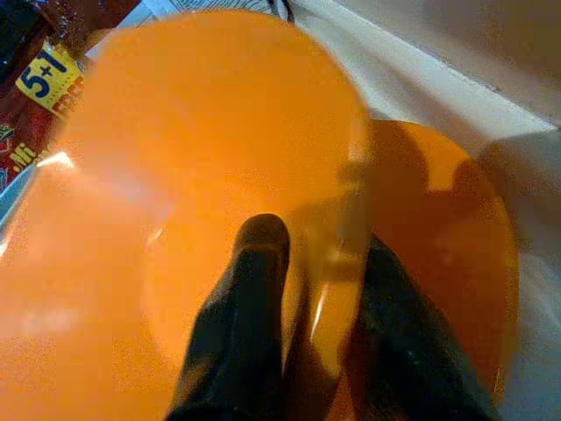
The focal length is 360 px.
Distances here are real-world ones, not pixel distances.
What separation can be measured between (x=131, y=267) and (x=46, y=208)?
5.5 cm

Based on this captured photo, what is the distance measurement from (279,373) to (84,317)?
164mm

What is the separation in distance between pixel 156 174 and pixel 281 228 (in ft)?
0.36

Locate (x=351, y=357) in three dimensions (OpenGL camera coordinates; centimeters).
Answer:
(1.3, -2.8, -6.5)

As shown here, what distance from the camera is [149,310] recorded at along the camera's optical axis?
17.9cm

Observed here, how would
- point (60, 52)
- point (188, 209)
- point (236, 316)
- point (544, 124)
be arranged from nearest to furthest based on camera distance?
point (236, 316) → point (544, 124) → point (188, 209) → point (60, 52)

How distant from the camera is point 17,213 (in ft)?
0.62

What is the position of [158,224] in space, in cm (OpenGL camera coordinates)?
(-6.4, -1.0, -18.6)

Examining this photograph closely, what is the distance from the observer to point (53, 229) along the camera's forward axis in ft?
0.61

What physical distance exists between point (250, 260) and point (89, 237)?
0.491ft

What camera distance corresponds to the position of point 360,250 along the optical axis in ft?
0.22

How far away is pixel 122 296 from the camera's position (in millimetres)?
185

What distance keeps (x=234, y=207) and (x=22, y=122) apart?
26.9 centimetres

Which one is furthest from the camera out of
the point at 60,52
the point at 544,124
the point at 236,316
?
the point at 60,52

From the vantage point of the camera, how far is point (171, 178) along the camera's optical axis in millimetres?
174

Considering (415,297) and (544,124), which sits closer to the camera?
(415,297)

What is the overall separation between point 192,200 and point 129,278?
57mm

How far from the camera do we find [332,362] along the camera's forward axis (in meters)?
0.06

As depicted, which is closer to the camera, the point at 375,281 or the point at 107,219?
the point at 375,281

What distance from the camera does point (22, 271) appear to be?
0.608 ft

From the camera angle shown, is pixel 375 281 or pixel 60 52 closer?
pixel 375 281

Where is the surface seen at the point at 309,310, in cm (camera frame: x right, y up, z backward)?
(0.6, -1.9, -6.7)

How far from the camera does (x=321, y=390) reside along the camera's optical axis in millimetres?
62
